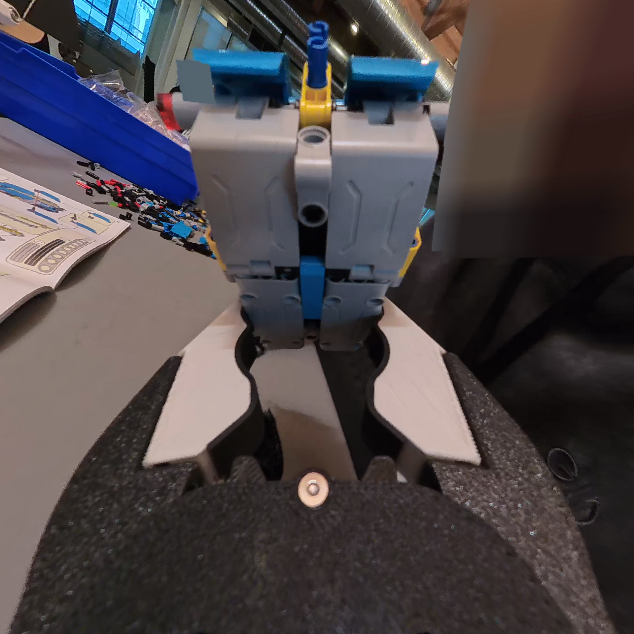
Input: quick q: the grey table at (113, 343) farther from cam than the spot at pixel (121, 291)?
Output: No.
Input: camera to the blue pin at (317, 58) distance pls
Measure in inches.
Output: Approx. 2.7 inches.
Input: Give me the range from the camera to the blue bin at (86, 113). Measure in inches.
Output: Approx. 16.6 inches.
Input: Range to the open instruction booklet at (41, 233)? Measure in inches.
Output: Approx. 8.8 inches.
